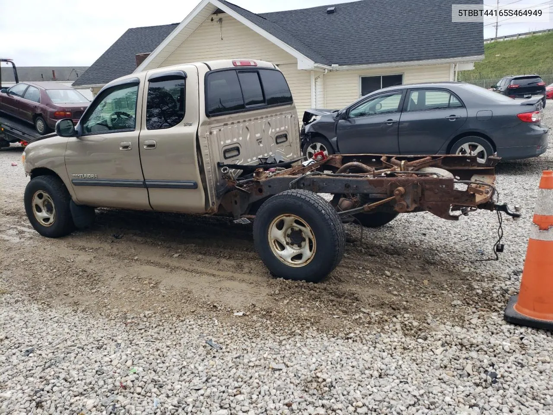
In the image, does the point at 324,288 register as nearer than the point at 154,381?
No

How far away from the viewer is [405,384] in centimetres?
277

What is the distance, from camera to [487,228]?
5.45 m

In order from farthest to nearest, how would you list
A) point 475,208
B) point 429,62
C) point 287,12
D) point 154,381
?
point 287,12 → point 429,62 → point 475,208 → point 154,381

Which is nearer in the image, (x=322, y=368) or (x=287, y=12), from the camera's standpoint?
(x=322, y=368)

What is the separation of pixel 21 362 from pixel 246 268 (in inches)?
83.1

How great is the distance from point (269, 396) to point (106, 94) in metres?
3.99

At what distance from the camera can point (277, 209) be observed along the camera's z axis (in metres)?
4.00

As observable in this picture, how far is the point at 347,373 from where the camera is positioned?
290 cm

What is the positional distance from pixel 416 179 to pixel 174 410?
8.33 ft

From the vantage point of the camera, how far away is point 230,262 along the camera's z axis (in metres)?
4.79

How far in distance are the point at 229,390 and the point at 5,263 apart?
12.3 ft

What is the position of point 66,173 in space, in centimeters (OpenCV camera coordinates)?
(-263, -43, 560)

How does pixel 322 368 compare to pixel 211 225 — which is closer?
pixel 322 368

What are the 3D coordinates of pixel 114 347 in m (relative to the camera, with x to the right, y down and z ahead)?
(-1.21, 1.05, 3.35)

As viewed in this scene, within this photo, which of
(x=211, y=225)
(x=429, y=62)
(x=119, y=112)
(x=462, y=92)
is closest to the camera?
(x=119, y=112)

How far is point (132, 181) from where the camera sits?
16.5ft

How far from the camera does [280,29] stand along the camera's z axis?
1827cm

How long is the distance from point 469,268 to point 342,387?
2203mm

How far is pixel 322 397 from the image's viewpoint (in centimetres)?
270

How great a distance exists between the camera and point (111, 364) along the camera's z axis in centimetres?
315

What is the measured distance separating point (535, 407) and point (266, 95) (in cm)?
403

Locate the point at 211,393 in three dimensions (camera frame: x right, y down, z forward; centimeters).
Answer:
(-41, 116, 280)
